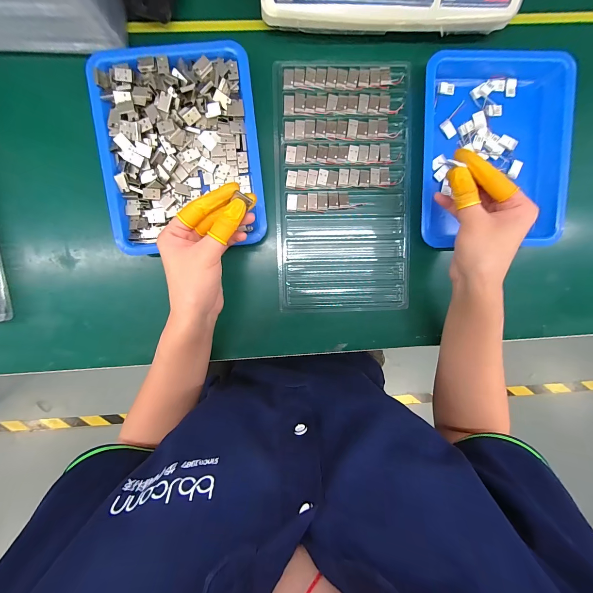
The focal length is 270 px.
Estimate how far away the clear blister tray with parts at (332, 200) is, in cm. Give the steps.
Edge pixels: (342, 63), (340, 311)
Actual size ≈ 30.4 cm
Apparent size = √((342 - 340)² + (311 - 63)²) = 248 px
Depth = focal length · actual size / apparent size = 270 · 30.4 / 248 = 33.1 cm
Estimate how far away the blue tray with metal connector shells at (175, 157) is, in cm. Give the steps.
Edge pixels: (128, 48), (152, 255)
Actual size ≈ 23.8 cm
Apparent size = √((152 - 128)² + (255 - 48)²) = 208 px
Depth = focal length · actual size / apparent size = 270 · 23.8 / 208 = 30.9 cm
